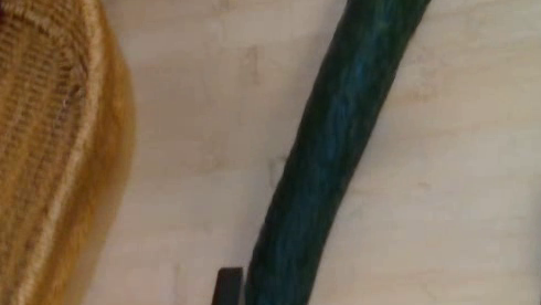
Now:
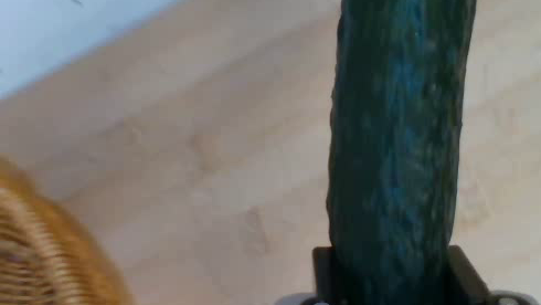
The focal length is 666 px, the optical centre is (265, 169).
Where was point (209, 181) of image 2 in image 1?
[224, 17]
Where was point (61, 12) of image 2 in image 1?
out of view
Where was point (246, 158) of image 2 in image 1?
[260, 6]
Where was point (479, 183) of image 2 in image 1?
[438, 70]
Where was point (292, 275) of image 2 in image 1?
[268, 106]
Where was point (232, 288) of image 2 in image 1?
[217, 105]
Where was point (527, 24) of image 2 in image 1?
out of view
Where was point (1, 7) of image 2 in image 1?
out of view
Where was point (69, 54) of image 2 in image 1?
out of view
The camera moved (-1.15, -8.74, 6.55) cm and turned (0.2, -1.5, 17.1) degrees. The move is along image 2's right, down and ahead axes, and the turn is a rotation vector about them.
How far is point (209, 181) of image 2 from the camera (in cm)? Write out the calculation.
Match in image 1: (224, 17)
Lens distortion: small
Without the rotation = (224, 17) rotated by (-0.2, 1.5, -17.1) degrees = (199, 36)
Disparity in y = 36 - 181 = -145 px
Pixels from centre = 36 - 169 = -133 px
Depth = (focal length × move down - pixels from centre × move ahead) / disparity = (666 × (-8.74) - (-133) × 6.55) / (-145) = (-5820.84 - (-871.15)) / (-145) = -4949.69 / (-145) = 34.1 cm
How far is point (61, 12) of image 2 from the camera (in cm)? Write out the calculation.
Match in image 1: out of view, so can't triangulate
Depth by eye ≈ 39.0 cm
